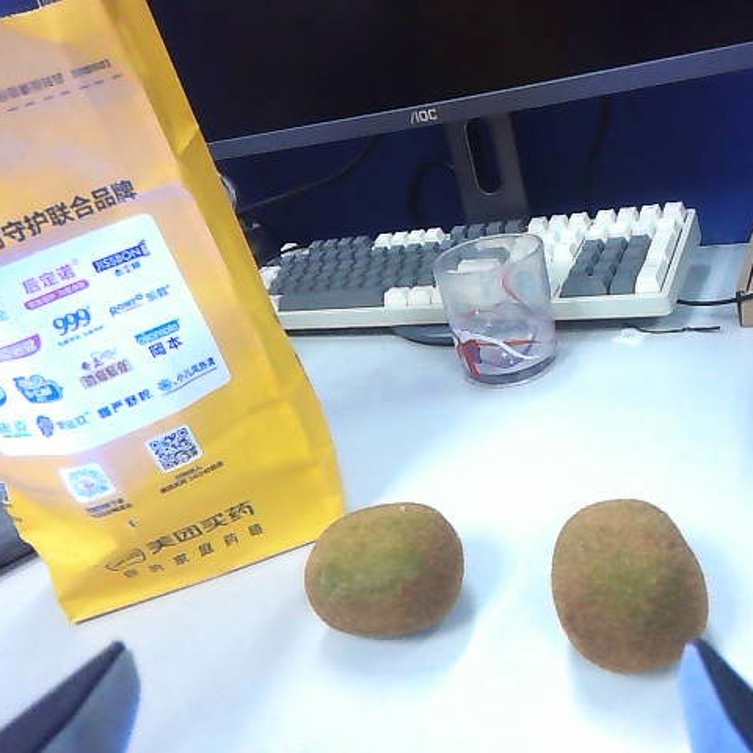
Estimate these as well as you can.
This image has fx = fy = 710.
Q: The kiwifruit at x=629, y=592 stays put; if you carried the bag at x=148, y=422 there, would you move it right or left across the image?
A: right
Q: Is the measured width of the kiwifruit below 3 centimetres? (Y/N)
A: N
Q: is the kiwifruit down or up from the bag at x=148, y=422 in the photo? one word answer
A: down
